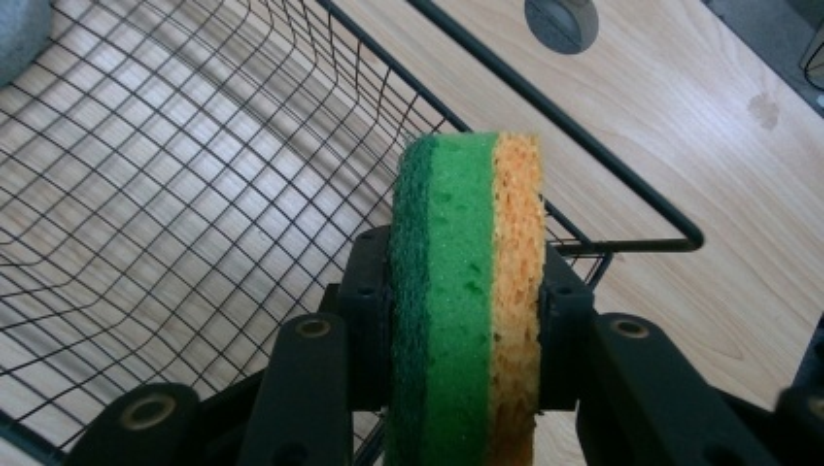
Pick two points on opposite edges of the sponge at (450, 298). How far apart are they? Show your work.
Actual span ≈ 2.4 cm
Edges: (398, 297), (535, 300)
Span in pixels = √((535 − 398)² + (300 − 297)²) = 137 px
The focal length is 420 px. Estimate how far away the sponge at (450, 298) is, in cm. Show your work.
Depth = focal length × actual span ÷ span in pixels = 420 × 2.4 ÷ 137 = 7.4 cm
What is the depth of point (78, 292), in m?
0.175
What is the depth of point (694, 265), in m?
0.249
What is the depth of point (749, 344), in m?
0.251
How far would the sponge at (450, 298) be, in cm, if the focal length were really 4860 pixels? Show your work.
Depth = focal length × actual span ÷ span in pixels = 4860 × 2.4 ÷ 137 = 85.1 cm
